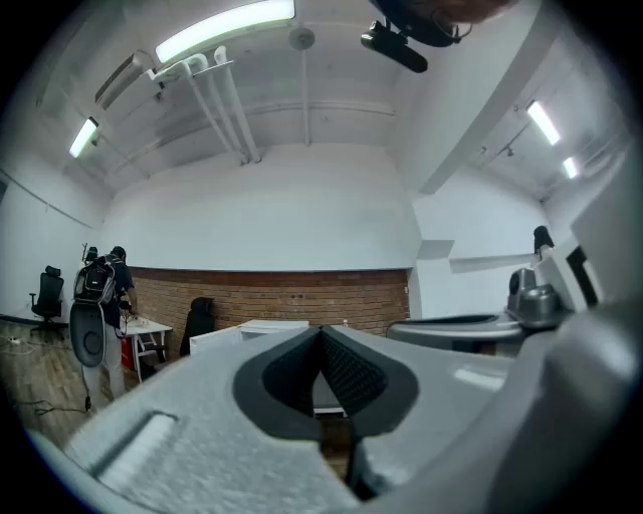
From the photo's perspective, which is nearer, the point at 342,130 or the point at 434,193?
the point at 434,193

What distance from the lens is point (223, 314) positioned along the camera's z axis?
1.305 m

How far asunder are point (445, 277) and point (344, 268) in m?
1.023

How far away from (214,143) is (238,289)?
6.613ft

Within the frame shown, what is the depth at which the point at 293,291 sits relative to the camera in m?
1.385

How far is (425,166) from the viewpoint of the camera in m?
1.138

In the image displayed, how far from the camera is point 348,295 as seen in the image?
1.376 m

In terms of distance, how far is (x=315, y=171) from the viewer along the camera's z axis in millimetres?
1608

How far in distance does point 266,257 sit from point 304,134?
5.131ft

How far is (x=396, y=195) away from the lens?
153.7cm

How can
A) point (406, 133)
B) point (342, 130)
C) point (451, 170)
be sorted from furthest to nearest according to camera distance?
1. point (342, 130)
2. point (406, 133)
3. point (451, 170)

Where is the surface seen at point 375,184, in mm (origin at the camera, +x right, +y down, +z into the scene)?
(618, -773, 1571)

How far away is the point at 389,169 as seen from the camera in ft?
5.406

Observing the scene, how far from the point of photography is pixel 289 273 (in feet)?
4.700

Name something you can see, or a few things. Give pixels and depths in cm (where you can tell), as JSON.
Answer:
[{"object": "white box-like appliance", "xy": [250, 330], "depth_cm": 83.3}, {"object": "backpack", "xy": [101, 286]}]

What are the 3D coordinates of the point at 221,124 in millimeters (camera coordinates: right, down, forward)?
(-1093, -1412, 1187)

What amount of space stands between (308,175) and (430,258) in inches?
60.76
